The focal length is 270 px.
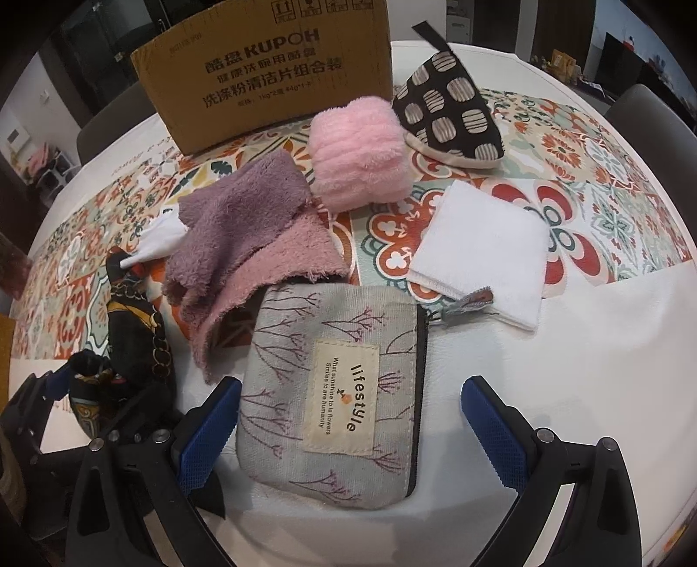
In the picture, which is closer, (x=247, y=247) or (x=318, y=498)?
(x=318, y=498)

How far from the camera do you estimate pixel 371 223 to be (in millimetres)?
160

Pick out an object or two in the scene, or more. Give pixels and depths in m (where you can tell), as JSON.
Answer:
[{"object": "folded white cloth", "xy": [484, 244], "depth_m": 0.140}, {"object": "pink fluffy roll", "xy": [362, 153], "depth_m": 0.121}, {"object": "round table", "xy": [588, 393]}, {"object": "purple-and-pink towel", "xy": [244, 227], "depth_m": 0.133}, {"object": "dotted black pouch", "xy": [453, 114], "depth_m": 0.142}]

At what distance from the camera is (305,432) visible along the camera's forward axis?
0.094m

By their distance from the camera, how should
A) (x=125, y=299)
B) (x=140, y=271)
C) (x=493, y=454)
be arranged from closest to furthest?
(x=493, y=454), (x=125, y=299), (x=140, y=271)

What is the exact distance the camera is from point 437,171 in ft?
0.570

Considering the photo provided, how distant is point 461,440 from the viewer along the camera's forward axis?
0.352ft

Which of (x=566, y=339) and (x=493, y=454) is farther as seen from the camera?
(x=566, y=339)

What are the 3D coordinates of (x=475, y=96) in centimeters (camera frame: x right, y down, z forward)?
(8.2, -13.6, 12.7)

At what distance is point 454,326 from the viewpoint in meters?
0.129

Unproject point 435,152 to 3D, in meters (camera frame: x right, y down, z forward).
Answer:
(0.062, -0.110, 0.172)

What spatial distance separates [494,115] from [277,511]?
375mm

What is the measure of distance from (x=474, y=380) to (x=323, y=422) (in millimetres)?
65

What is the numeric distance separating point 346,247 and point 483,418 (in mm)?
115

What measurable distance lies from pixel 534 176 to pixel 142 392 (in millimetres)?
304

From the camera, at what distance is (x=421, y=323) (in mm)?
122

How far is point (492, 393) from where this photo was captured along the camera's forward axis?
9.0 centimetres

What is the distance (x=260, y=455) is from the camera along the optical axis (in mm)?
86
